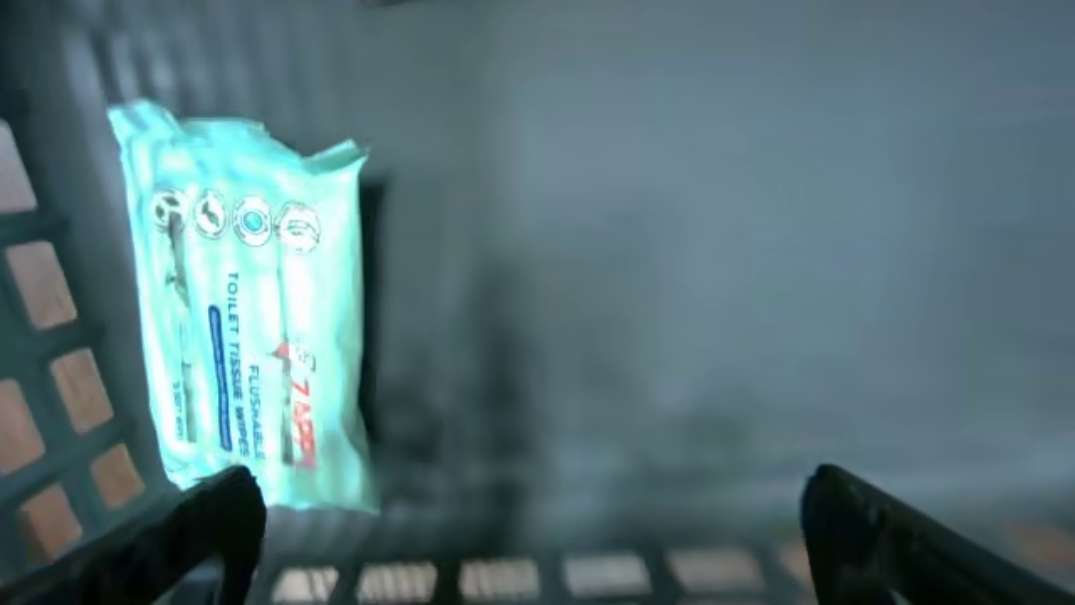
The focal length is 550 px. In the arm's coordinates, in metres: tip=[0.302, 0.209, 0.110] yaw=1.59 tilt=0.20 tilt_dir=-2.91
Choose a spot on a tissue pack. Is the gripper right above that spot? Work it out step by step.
Tissue pack: pixel (251, 303)
Going straight down, the gripper lands at: (548, 336)
Gap right in the picture ~ -0.087 m
Gap up in the picture ~ 0.016 m
Picture right, in the arm's axes = (cos(yaw), sin(yaw)) = (cos(1.59), sin(1.59)) = (-0.019, 1.000)
Picture up, in the arm's axes = (-sin(yaw), cos(yaw)) = (-1.000, -0.019)
Move = gap right * picture right + gap up * picture up = -0.087 * (-0.019, 1.000) + 0.016 * (-1.000, -0.019) = (-0.014, -0.087) m
Goal = tip + move = (0.302, 0.209) + (-0.014, -0.087) = (0.288, 0.122) m
Length of the move = sqrt((-0.014)**2 + (-0.087)**2) = 0.088 m
Lined up (within 0.02 m)? 0.088 >= 0.02, so no
